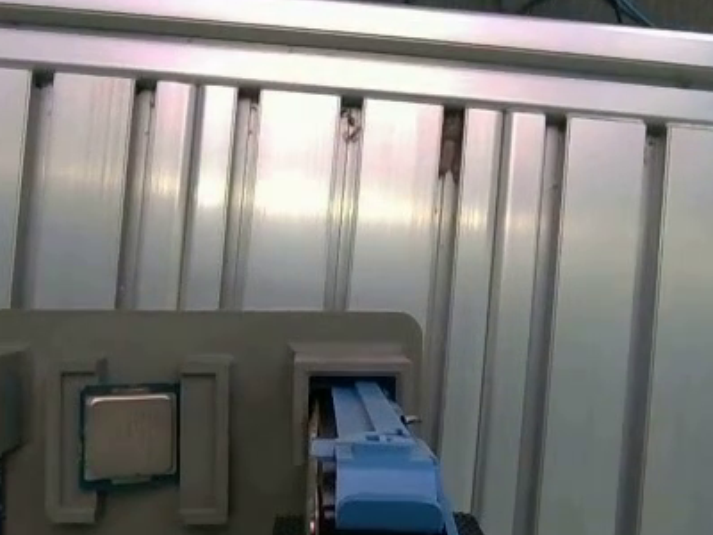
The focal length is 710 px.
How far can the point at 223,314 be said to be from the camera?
0.853 feet

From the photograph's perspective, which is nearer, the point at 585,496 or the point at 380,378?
the point at 380,378

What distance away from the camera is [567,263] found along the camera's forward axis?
280mm

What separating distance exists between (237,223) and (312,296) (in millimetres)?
41

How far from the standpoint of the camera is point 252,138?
278mm

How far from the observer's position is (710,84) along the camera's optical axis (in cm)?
28.9

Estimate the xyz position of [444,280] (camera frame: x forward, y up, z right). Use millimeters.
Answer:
(278, -5, 34)

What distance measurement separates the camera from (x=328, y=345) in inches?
10.04

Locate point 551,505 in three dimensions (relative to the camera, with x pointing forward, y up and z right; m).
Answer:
(0.276, -0.092, 0.075)

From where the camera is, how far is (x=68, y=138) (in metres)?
0.269

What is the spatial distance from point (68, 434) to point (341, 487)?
15.7 cm

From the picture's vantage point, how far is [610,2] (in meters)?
1.151

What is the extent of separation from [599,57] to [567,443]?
0.495 ft

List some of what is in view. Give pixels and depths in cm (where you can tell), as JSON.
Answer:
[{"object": "chip", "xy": [129, 434], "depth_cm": 24.8}, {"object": "holder", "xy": [116, 346], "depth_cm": 25.6}, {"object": "disk", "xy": [368, 427]}]

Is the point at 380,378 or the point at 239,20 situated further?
the point at 239,20

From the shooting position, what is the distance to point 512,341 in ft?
0.910

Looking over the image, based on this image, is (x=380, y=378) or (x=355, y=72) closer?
(x=380, y=378)

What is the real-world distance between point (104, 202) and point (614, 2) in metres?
1.095
